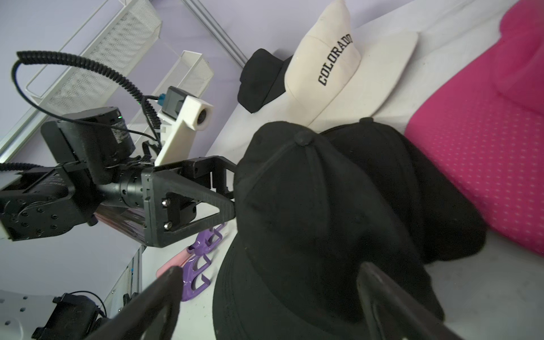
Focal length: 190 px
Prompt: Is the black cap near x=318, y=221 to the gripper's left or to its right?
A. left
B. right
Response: B.

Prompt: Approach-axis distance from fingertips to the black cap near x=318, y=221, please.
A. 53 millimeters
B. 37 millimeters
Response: B.

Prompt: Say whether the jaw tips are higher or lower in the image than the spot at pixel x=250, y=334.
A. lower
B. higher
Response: B.

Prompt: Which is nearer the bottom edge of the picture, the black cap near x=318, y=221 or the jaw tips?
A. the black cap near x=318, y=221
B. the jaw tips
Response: B.

